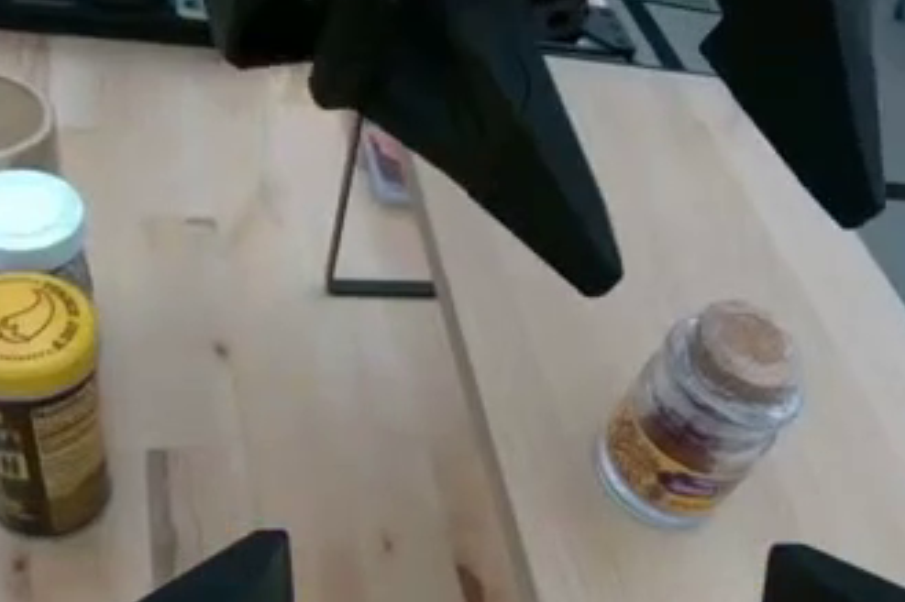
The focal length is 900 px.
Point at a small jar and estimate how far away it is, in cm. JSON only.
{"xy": [711, 402], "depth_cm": 22.7}
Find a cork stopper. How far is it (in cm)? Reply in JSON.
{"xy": [741, 347], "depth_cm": 22.8}
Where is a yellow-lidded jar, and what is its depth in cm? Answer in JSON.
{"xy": [20, 320], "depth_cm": 29.6}
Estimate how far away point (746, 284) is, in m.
0.343
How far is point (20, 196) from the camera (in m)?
0.331
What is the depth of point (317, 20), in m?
0.186
